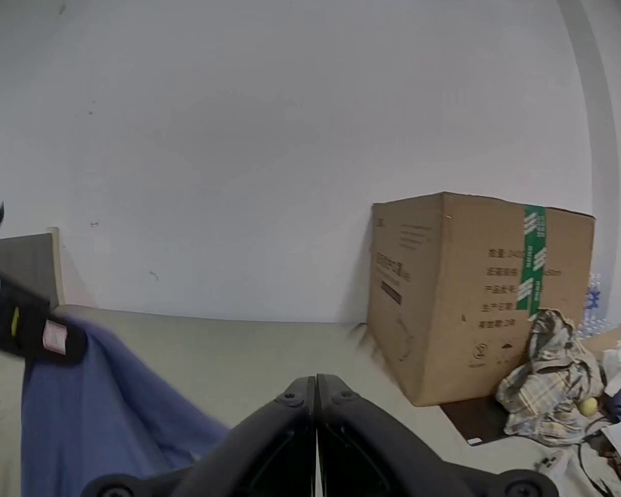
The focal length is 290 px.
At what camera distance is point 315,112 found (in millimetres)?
1088

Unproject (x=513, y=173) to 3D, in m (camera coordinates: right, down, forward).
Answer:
(0.970, -0.369, 1.128)

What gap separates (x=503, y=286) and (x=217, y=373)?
75.9 centimetres

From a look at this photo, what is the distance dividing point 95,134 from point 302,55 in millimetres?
1028

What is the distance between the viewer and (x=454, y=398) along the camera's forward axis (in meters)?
0.59

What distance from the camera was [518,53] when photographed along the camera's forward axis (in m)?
1.05

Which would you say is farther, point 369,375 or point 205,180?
point 205,180

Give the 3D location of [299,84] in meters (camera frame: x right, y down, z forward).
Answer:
(-0.052, -0.680, 1.072)

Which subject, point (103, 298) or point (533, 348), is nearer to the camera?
point (533, 348)

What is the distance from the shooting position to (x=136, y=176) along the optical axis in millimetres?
1096

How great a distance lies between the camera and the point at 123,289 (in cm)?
114.7

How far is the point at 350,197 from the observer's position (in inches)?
44.65

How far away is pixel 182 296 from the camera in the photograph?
1.16 meters

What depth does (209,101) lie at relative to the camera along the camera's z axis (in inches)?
42.14

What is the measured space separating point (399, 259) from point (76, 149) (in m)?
1.53

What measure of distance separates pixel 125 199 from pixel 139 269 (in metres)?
0.32

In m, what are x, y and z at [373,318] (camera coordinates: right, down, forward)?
(0.239, 0.270, 1.065)

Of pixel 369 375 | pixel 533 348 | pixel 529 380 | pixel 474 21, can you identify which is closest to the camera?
pixel 529 380

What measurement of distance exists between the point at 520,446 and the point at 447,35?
160.3cm

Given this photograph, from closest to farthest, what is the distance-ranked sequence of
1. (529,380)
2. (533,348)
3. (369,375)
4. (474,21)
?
(529,380), (533,348), (369,375), (474,21)

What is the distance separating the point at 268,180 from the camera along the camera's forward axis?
3.662 ft

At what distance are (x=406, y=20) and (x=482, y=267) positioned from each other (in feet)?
4.03
